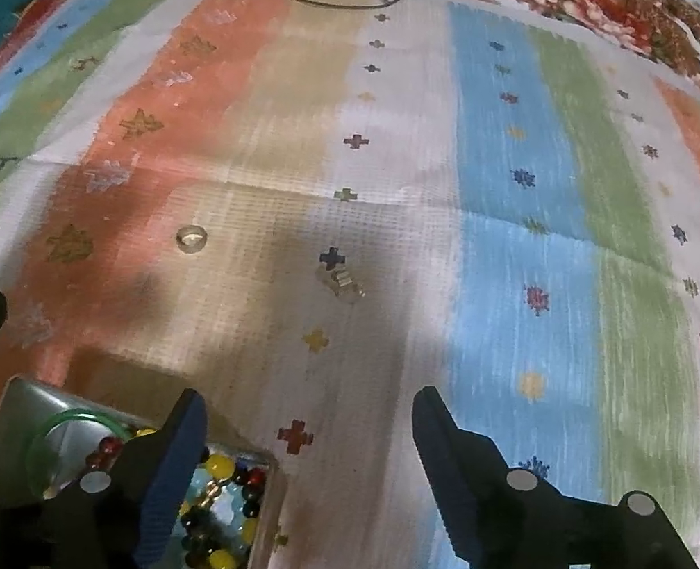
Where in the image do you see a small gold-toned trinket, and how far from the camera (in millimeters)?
(342, 281), 268 millimeters

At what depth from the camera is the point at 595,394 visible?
0.244m

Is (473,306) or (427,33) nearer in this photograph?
(473,306)

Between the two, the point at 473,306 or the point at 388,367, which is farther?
the point at 473,306

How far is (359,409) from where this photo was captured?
0.752 ft

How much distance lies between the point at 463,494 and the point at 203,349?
19.5 centimetres

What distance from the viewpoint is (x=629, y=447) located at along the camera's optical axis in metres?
0.226

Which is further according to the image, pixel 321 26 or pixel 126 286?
pixel 321 26

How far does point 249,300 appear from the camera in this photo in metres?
0.258

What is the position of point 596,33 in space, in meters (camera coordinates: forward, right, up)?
(0.518, 0.407, 0.405)

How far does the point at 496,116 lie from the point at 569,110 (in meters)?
0.106

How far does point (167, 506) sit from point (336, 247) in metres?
0.218

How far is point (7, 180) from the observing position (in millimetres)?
286

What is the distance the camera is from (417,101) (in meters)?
0.362

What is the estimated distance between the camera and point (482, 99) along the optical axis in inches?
14.76

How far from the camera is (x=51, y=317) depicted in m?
0.232

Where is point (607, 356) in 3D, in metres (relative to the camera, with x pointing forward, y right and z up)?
(0.257, 0.182, -0.048)

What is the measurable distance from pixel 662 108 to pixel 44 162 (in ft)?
2.394
